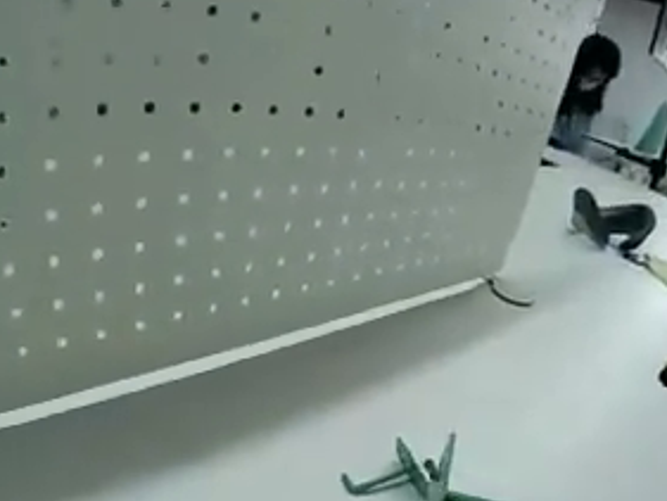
> Is the gap between the camera and the pegboard at column 117, row 84 smaller than 40 cm?
[1] Yes
[2] No
1
> I want to know how far the pegboard at column 117, row 84 is from the spot at pixel column 248, row 127.
[1] 15.5 cm
[2] 8.4 cm
[3] 4.6 cm
2
> How much distance separates the camera from the spot at pixel column 148, row 115?
[1] 115.9 cm
[2] 24.0 cm
[3] 52.8 cm
2
> depth check: the spot at pixel column 248, row 127 vs the spot at pixel column 523, row 13, which is farther
[1] the spot at pixel column 523, row 13
[2] the spot at pixel column 248, row 127
1
